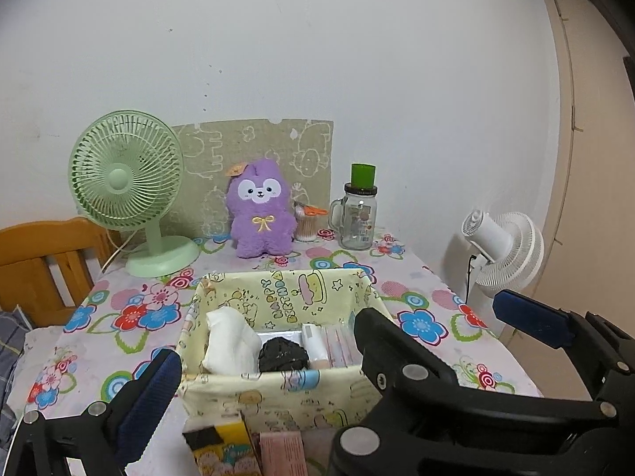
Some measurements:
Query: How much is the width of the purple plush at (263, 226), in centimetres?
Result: I'd put it at 11.9 centimetres.
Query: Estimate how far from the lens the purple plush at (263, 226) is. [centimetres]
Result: The camera is 53.8 centimetres from the purple plush at (263, 226).
